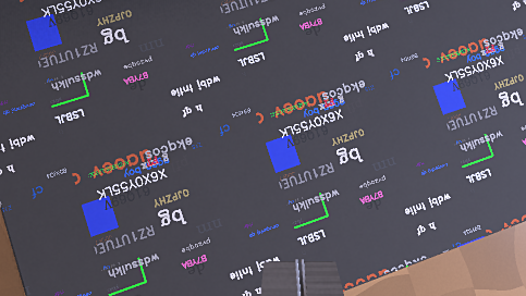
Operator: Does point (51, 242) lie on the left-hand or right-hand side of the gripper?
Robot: Left
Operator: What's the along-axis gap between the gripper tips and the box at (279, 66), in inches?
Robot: 3.7 inches
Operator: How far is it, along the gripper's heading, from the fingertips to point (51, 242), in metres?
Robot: 0.046 metres
